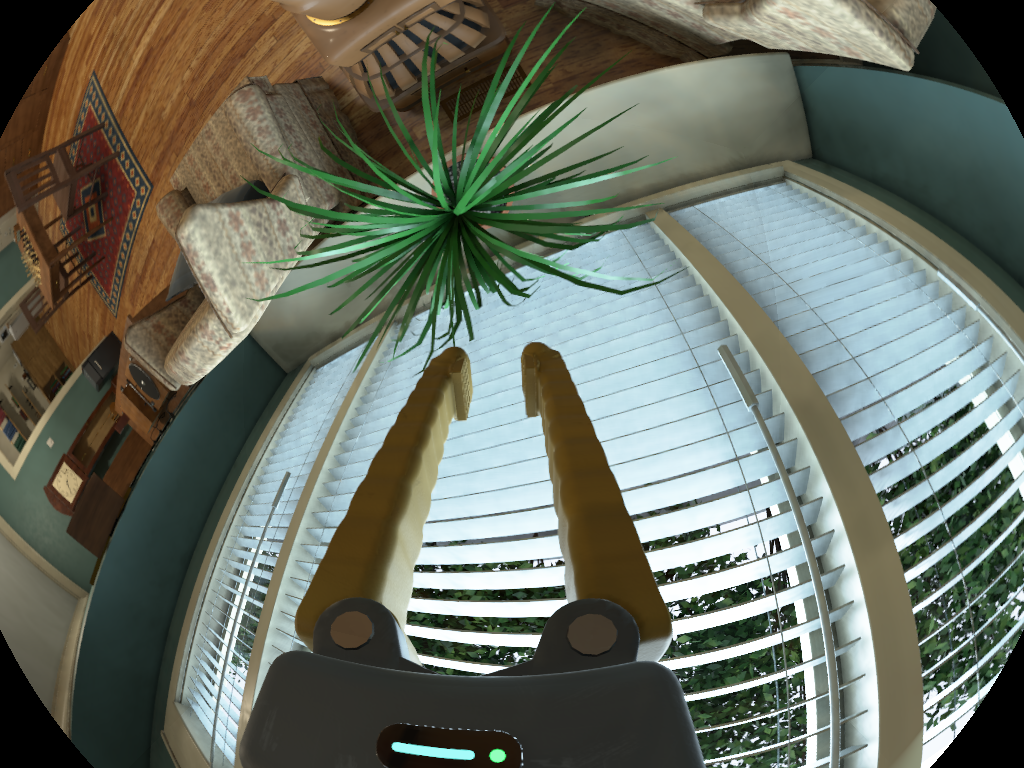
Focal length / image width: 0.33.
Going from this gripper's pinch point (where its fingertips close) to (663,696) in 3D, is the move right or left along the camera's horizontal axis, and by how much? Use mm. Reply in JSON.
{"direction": "right", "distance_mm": 32}

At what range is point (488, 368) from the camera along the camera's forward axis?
2.182ft

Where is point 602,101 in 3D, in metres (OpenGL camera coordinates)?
(0.247, 0.772, -0.688)

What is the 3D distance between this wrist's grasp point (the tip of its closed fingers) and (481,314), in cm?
64.1

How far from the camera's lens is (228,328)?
1.951 feet

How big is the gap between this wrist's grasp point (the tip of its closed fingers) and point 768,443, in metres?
0.272

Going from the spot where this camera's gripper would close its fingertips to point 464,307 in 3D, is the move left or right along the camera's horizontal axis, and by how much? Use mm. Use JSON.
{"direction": "left", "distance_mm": 68}

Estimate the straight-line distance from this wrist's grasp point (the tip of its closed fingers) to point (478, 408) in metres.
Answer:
0.394

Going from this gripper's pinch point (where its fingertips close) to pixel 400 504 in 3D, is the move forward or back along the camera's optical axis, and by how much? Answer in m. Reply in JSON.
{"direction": "back", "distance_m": 0.139}

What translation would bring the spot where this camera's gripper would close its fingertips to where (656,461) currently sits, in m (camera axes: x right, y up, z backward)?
(0.185, -0.099, -0.147)

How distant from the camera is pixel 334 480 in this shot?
714 mm

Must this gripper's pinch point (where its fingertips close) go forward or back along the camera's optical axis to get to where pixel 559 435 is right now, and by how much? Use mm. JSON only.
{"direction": "back", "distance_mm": 106}

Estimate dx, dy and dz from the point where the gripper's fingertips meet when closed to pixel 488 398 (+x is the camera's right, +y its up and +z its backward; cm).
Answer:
(-3.1, -3.2, -37.3)

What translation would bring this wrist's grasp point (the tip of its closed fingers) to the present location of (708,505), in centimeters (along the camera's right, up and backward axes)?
(21.9, -13.5, -7.2)

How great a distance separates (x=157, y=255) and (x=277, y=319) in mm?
1715

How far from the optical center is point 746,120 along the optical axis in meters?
0.633

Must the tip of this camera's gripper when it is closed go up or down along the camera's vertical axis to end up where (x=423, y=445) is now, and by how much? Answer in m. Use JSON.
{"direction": "down", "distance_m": 0.030}

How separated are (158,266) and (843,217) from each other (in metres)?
3.638

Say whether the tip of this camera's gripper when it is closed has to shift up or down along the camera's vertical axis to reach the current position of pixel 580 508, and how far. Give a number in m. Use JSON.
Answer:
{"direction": "down", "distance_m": 0.040}

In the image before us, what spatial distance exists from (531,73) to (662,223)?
55.4cm
